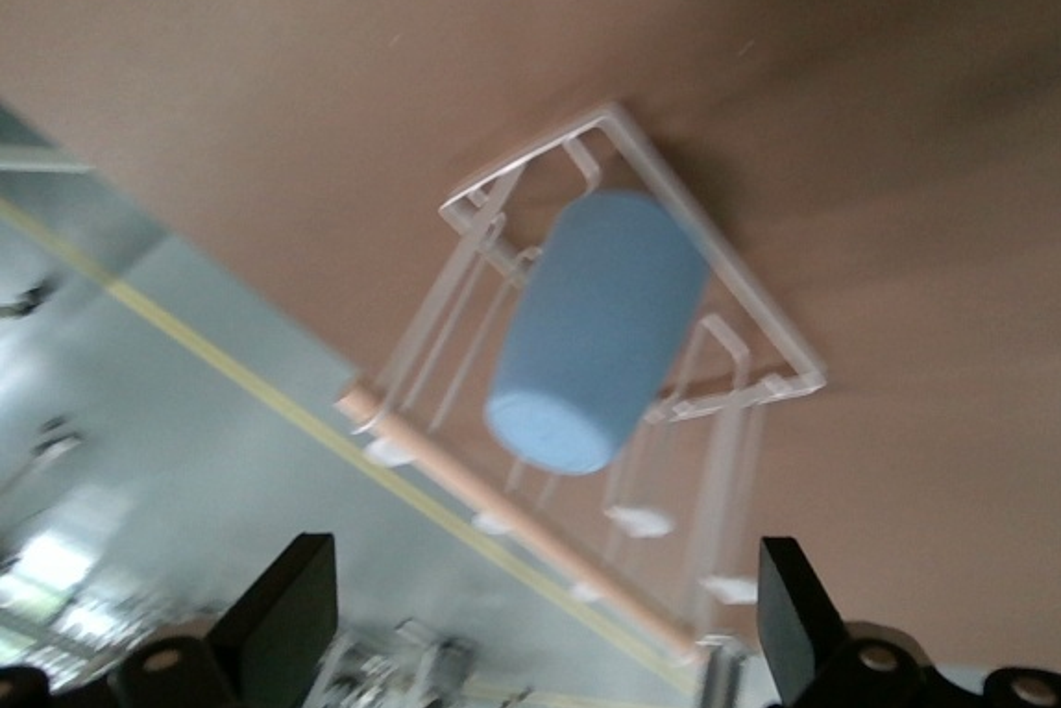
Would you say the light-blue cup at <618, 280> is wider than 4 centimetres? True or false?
True
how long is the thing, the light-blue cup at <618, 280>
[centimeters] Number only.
13.3
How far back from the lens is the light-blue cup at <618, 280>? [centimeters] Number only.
31.2
